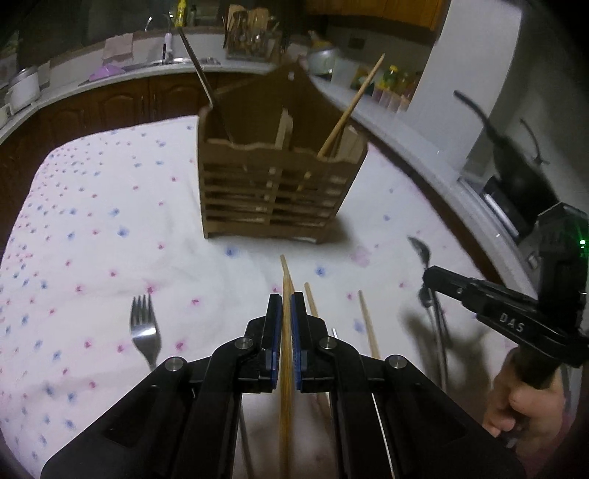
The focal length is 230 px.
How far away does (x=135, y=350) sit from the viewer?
149 millimetres

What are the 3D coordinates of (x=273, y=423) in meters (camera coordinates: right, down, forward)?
(-0.008, 0.146, 0.140)

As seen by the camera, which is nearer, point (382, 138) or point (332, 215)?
point (332, 215)

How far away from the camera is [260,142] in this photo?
0.226 metres

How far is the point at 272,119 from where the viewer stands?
20.9 cm

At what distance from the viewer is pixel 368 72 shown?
3.515ft

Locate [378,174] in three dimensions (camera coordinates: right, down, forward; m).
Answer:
(0.201, -0.144, 0.437)

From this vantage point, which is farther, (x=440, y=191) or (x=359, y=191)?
(x=440, y=191)

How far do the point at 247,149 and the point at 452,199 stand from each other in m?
0.461

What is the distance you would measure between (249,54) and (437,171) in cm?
138.3

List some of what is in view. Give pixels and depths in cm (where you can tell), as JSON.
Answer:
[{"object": "floral-cloth desk", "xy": [92, 240], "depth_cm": 20.0}, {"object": "wooden caddy", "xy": [276, 177], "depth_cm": 19.6}, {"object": "light wooden chopstick", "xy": [285, 368]}]

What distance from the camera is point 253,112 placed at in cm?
20.0

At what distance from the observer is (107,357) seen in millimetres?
134

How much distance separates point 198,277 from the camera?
0.211 m

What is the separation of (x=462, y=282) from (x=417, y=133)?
79.2cm

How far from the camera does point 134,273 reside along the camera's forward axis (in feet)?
0.636

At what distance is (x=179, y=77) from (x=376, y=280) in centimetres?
118.9

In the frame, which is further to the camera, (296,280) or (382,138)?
(382,138)
